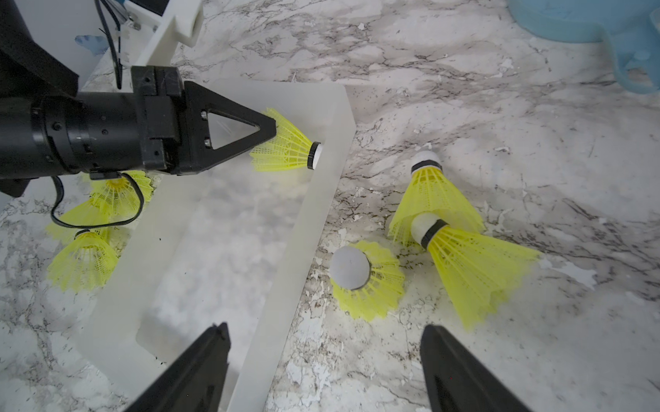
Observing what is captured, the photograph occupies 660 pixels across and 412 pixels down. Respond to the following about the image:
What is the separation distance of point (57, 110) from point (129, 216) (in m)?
0.220

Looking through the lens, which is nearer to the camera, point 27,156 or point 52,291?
point 27,156

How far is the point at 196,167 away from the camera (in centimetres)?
19.4

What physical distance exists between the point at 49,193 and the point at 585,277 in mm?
686

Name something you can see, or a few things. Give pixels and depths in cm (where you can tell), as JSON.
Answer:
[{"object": "counter", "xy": [466, 67], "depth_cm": 27.2}, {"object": "storage box", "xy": [305, 222]}]

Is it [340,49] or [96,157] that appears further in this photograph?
[340,49]

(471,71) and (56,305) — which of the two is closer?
(471,71)

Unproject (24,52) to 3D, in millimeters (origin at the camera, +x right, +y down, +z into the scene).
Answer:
(-162, -76, 126)

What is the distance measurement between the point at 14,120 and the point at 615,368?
1.286 feet

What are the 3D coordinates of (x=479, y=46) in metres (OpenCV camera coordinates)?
(0.156, -0.157, 0.275)

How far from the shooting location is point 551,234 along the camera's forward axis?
0.204 meters

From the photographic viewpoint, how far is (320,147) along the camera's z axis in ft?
0.799

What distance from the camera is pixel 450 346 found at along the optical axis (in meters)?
0.085

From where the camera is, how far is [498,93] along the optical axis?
0.253m

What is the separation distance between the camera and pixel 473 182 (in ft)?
0.760

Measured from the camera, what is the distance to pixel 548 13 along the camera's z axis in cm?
26.0

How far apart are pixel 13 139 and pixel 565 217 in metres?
0.375

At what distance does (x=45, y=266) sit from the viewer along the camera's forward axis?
353mm
